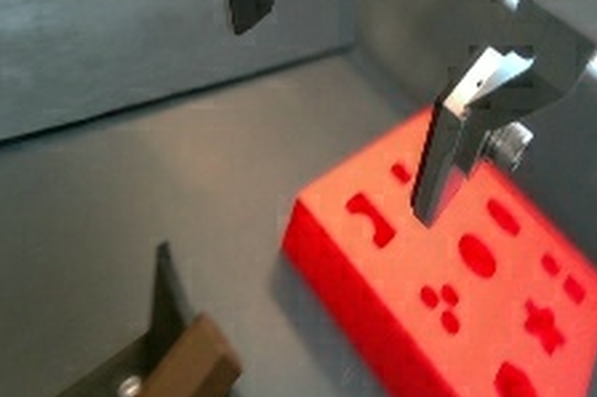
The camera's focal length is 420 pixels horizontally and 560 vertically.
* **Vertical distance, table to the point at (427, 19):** 80 mm
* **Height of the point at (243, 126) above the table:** 0 mm
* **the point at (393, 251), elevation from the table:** 50 mm
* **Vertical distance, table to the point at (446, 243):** 49 mm
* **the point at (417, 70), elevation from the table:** 33 mm
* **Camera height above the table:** 268 mm
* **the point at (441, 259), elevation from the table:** 50 mm
